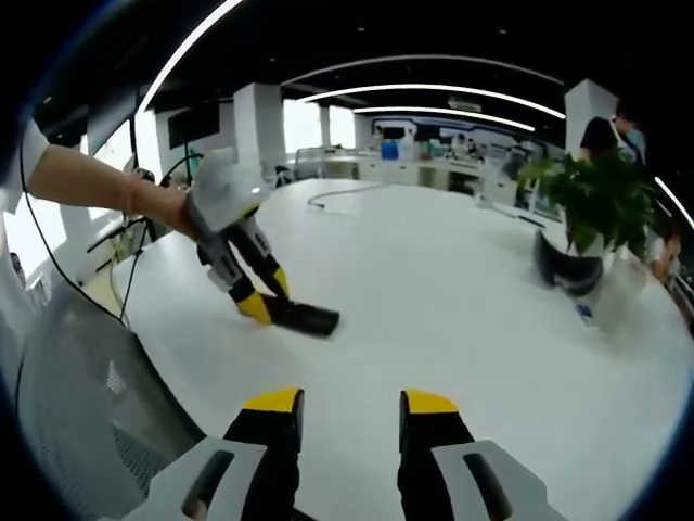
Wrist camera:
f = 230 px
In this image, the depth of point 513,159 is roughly 2.06 metres.
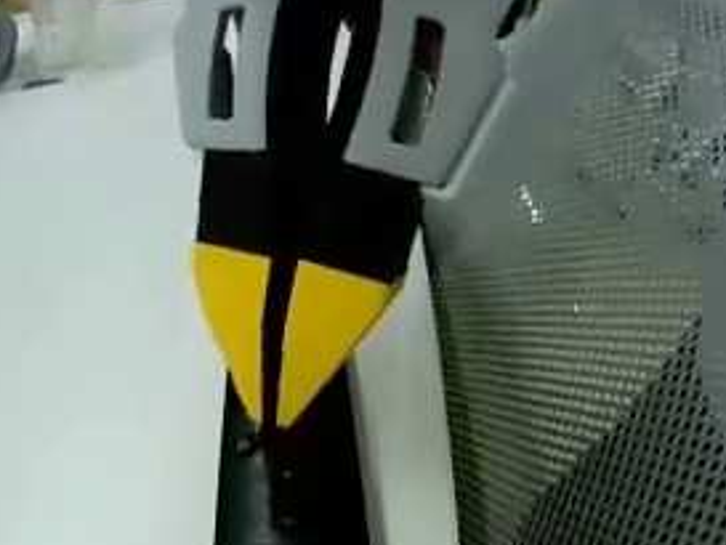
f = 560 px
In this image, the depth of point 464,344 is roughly 0.21 metres.
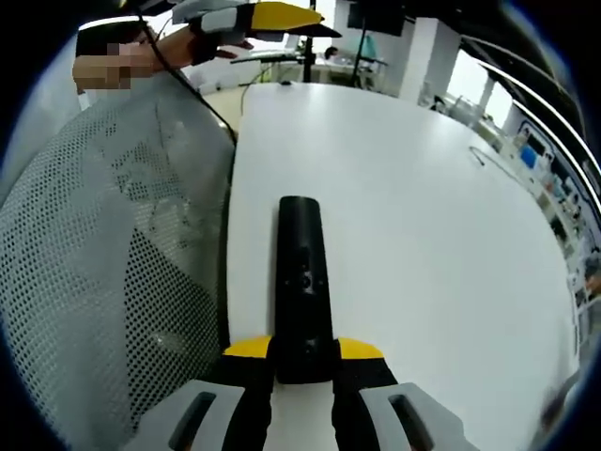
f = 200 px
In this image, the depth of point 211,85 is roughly 2.40 metres.
